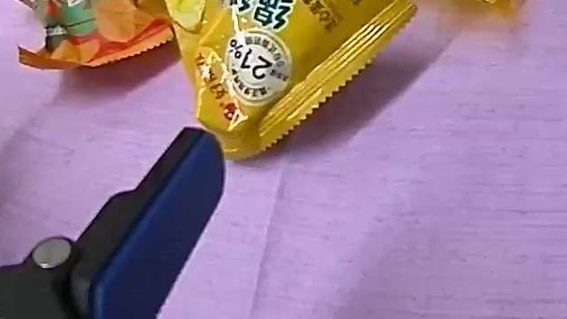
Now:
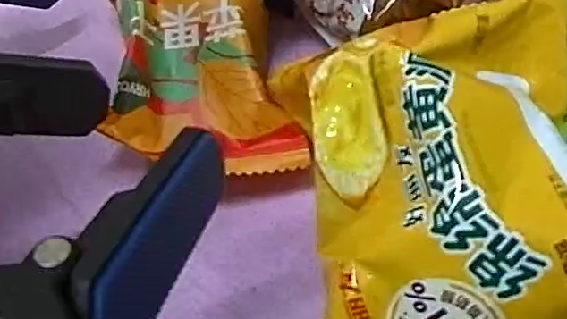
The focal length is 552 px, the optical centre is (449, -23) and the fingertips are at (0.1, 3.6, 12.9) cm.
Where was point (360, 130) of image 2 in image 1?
out of view
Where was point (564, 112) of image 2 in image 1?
out of view
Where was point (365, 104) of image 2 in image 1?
out of view
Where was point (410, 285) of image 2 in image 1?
[229, 44]
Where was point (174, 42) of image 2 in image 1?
[74, 0]
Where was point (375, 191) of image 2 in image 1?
[205, 16]
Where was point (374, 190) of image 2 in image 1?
[204, 15]
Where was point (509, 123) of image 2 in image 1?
out of view
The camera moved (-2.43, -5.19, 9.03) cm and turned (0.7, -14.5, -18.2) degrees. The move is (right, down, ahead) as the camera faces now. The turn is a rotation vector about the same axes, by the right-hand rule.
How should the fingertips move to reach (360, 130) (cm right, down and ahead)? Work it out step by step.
In image 1: out of view, so can't triangulate
Estimated depth ≈ 12.0 cm
Right of the camera ≈ -2.0 cm
Down from the camera ≈ 3.5 cm
From the fingertips = (right, down, depth) − fingertips = (-2.0, 3.5, 12.0) − (0.1, 3.6, 12.9) = (-2.1, -0.1, -0.9) cm
Is that point where the fingertips would close? maybe
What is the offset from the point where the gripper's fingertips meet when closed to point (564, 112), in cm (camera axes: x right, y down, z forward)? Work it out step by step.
In image 1: out of view, so can't triangulate
Estimated depth ≈ 13.7 cm
Right of the camera ≈ 3.0 cm
Down from the camera ≈ 3.5 cm
From the fingertips = (right, down, depth) − fingertips = (3.0, 3.5, 13.7) − (0.1, 3.6, 12.9) = (2.9, -0.1, 0.8) cm
Is that point where the fingertips would close? maybe
